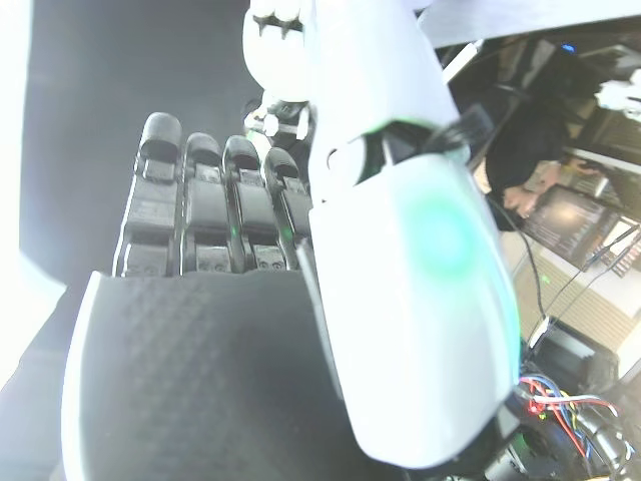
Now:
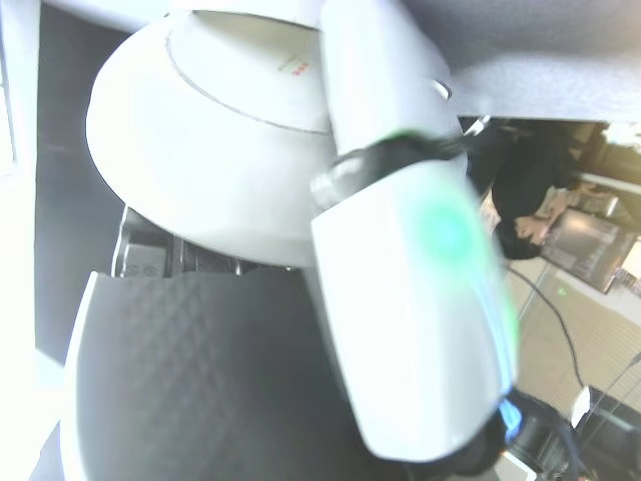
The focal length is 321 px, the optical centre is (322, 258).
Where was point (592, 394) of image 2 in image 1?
[556, 322]
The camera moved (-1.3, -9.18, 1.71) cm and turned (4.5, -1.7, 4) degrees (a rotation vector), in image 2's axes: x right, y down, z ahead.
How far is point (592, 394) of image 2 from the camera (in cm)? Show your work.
In image 1: (556, 322)
Lens distortion: too large to triangulate
Estimated depth ≈ 45.6 cm
